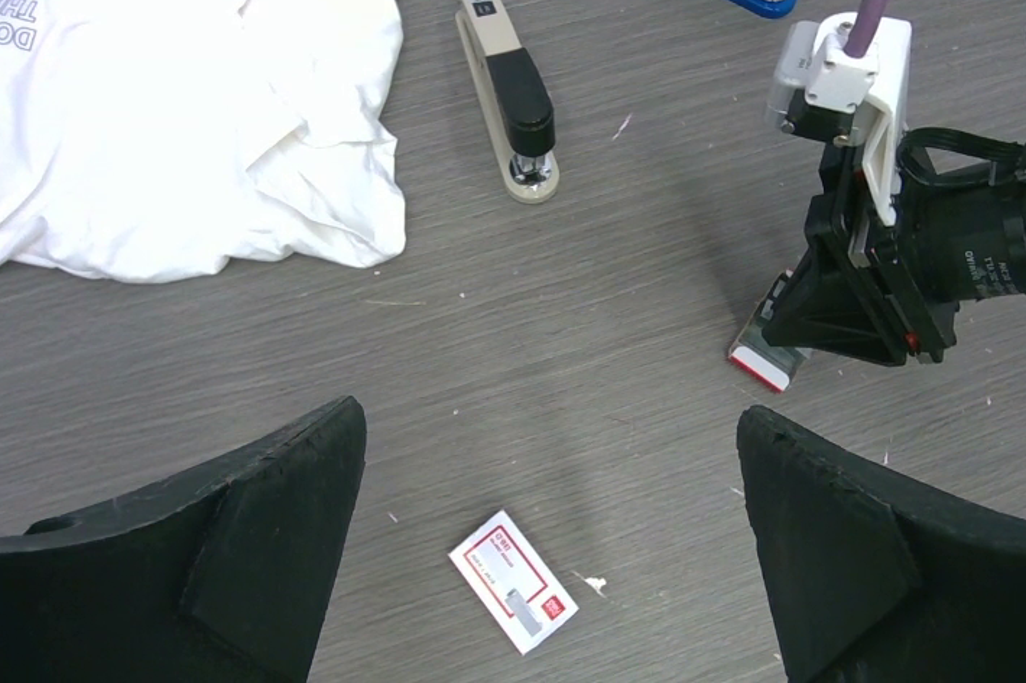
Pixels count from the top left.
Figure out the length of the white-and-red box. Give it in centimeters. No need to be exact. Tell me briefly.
Roughly 7cm at its longest.
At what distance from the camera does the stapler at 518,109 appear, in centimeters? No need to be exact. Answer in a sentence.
That's 35cm.
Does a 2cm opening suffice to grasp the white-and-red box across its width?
No
